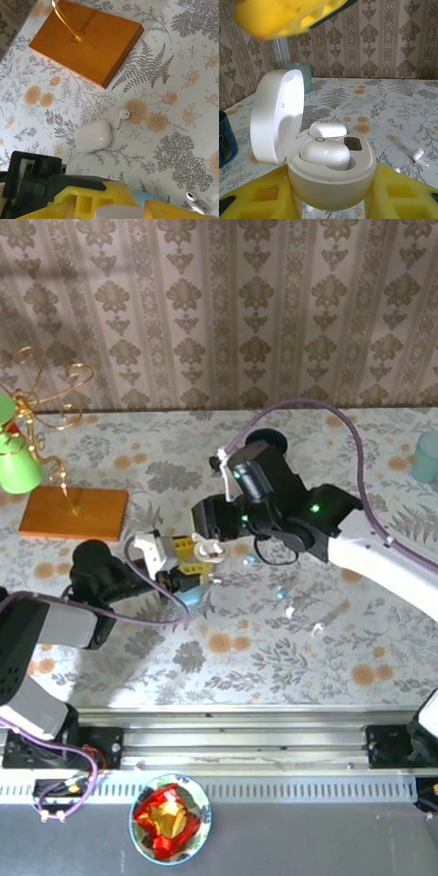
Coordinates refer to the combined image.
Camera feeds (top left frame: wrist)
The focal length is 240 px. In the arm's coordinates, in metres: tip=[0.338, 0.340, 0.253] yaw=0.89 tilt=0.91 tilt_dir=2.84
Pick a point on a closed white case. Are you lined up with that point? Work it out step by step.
Closed white case: pixel (93, 136)
Going straight down, the gripper lands at: (134, 213)
Gap right in the image: about -0.120 m
Gap up in the image: about 0.114 m
Image right, in the arm's axes = (cos(yaw), sin(yaw)) = (cos(0.89), sin(0.89)) = (0.629, 0.777)
Image up, in the arm's axes = (-sin(yaw), cos(yaw)) = (-0.777, 0.629)
Move = gap right * image right + gap up * image up = -0.120 * (0.629, 0.777) + 0.114 * (-0.777, 0.629) = (-0.164, -0.022) m
New position = tip + move = (0.338, 0.340) + (-0.164, -0.022) = (0.174, 0.318) m
Length of the move = sqrt((-0.164)^2 + (-0.022)^2) = 0.165 m
Lined up (within 0.02 m)? 0.165 >= 0.02, so no
